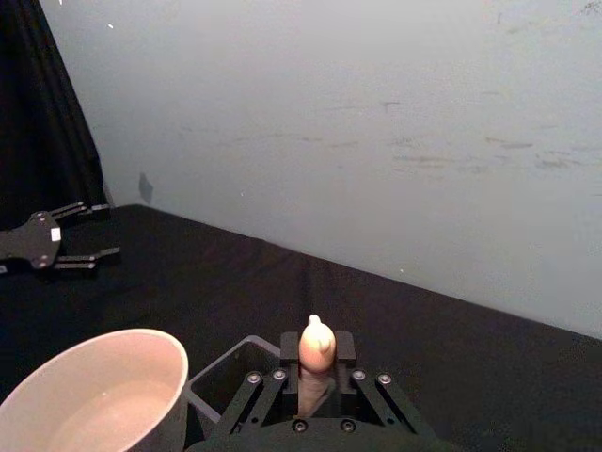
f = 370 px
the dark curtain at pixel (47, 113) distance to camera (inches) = 33.8
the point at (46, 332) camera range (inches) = 17.5
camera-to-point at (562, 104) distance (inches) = 11.9
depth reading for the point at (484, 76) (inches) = 13.1
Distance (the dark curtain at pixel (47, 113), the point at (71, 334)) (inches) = 26.0
